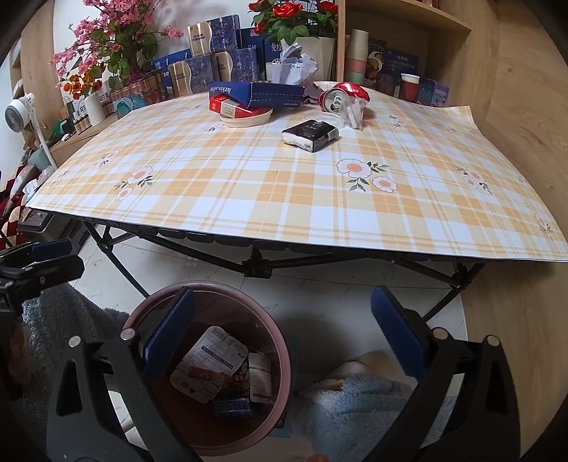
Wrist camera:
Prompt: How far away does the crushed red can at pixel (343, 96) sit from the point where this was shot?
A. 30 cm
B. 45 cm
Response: A

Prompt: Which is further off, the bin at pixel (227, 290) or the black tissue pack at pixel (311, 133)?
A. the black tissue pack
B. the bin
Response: B

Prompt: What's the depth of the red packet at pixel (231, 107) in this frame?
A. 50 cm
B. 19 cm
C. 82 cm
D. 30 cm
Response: D

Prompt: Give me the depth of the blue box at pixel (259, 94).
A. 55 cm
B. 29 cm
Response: B

